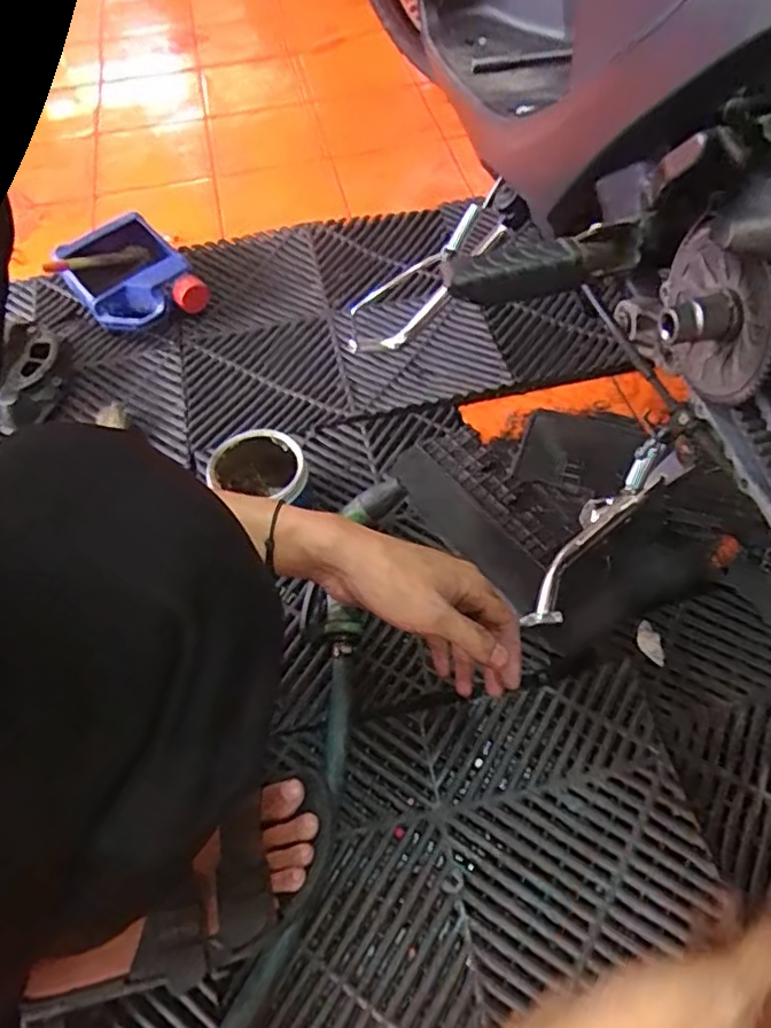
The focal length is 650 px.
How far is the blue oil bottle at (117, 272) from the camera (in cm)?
90.1
